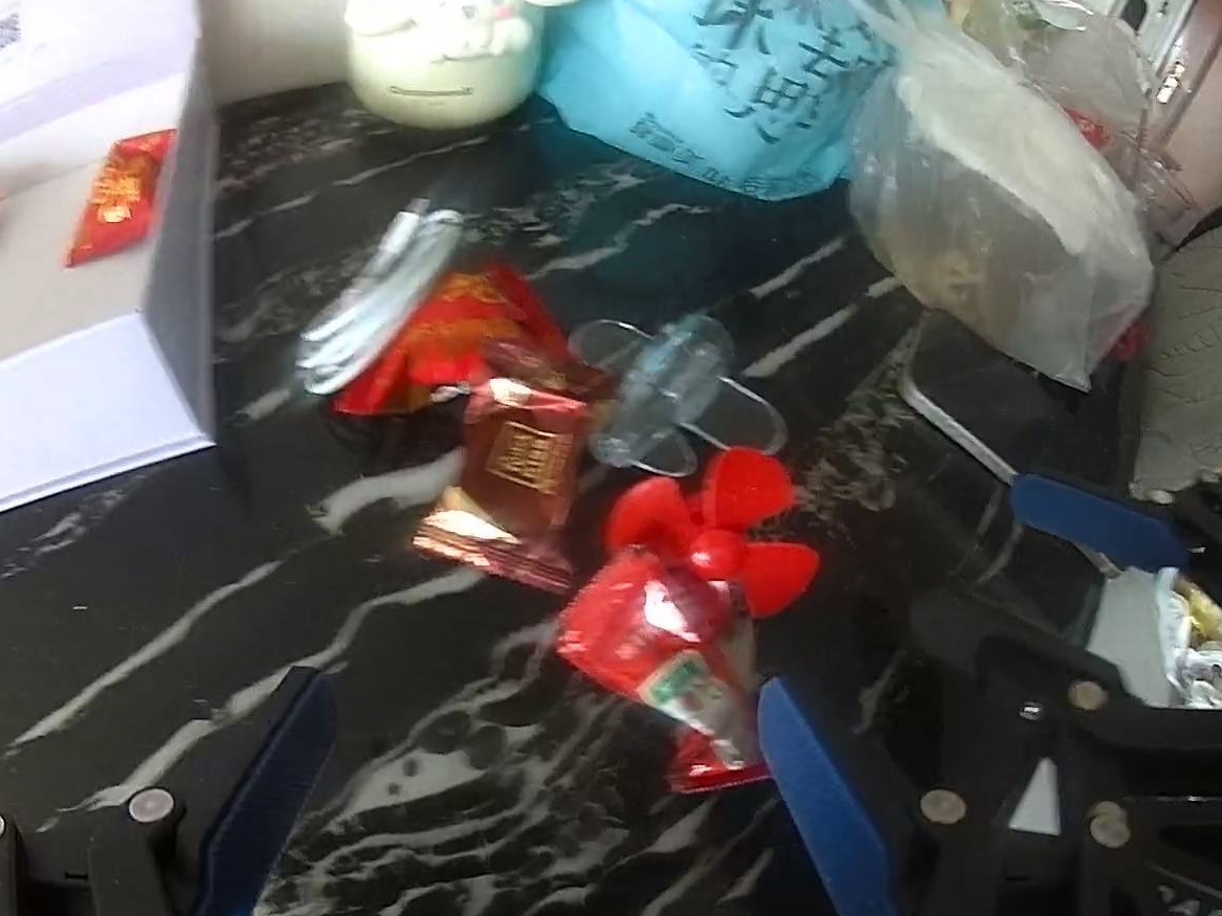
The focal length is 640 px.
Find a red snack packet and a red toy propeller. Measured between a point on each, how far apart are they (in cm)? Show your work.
Red snack packet: pixel (114, 219), depth ≈ 21.2 cm
Red toy propeller: pixel (749, 488), depth ≈ 15.5 cm
Gap in the image plane ≈ 26.3 cm
Depth gap = 21.2 - 15.5 = 5.7 cm
Total distance = √(gap in the image plane² + depth gap²) = √(26.3² + 5.7²) = 26.9 cm
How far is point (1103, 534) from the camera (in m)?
0.129
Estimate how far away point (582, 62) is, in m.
0.271
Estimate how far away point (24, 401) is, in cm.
13.5
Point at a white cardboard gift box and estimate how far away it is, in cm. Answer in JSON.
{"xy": [68, 356], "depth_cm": 13.2}
